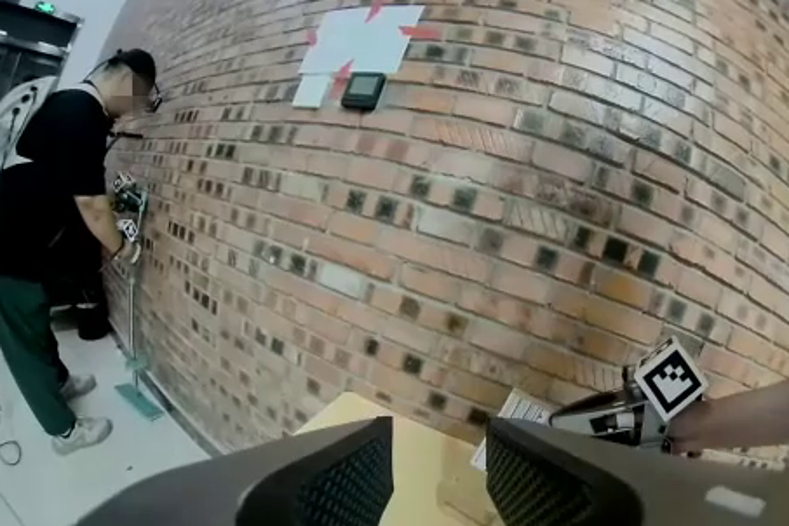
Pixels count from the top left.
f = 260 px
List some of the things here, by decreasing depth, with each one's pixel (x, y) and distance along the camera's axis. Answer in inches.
white paper sheet: [312, 89]; 20.3 in
black square device: [363, 91]; 18.9 in

